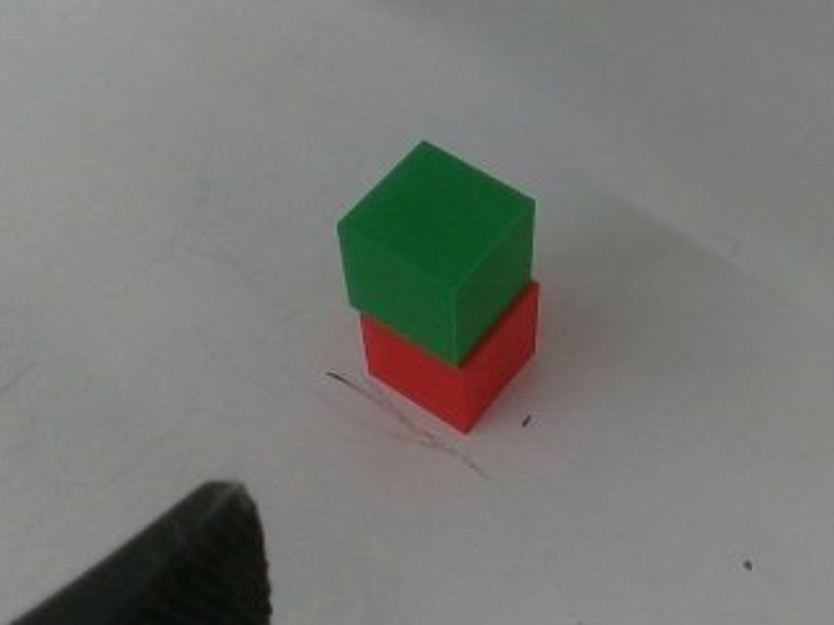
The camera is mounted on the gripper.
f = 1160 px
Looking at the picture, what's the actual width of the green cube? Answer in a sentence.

The width of the green cube is 70 millimeters.

